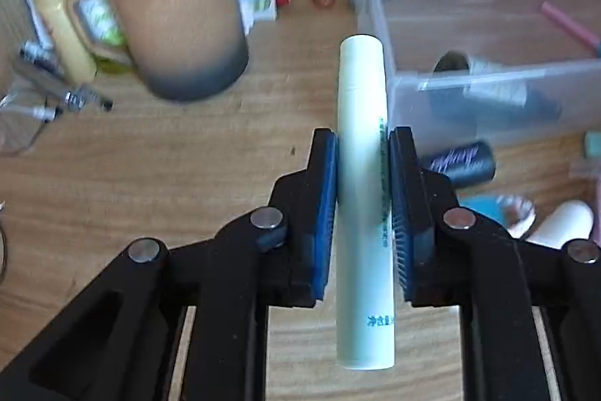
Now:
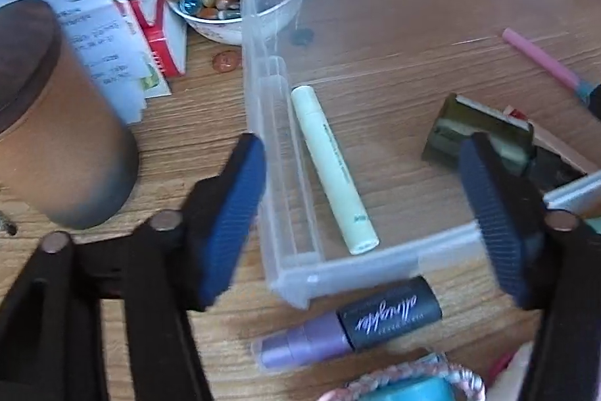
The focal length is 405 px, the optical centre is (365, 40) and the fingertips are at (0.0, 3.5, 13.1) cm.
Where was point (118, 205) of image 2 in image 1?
[225, 84]
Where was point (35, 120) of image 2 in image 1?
out of view
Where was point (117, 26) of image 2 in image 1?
out of view
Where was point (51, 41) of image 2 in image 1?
out of view
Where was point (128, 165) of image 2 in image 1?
[241, 54]
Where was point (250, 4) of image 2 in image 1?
out of view
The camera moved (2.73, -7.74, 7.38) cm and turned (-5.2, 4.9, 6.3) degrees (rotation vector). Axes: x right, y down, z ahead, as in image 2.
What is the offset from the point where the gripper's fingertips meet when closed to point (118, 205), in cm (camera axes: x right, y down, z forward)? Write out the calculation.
Same point in image 1: (225, 84)
Lens distortion: too large to triangulate
Estimated depth ≈ 19.1 cm
Right of the camera ≈ -14.5 cm
Down from the camera ≈ 9.6 cm
Offset = (right, down, depth) - fingertips = (-14.5, 9.6, 19.1) - (0.0, 3.5, 13.1) = (-14.5, 6.1, 6.0) cm
Between the fingers? no
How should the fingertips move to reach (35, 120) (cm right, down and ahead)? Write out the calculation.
Same point in image 1: out of view, so can't triangulate
Estimated depth ≈ 12.9 cm
Right of the camera ≈ -14.2 cm
Down from the camera ≈ 3.4 cm
Offset = (right, down, depth) - fingertips = (-14.2, 3.4, 12.9) - (0.0, 3.5, 13.1) = (-14.2, -0.1, -0.2) cm
Between the fingers? no
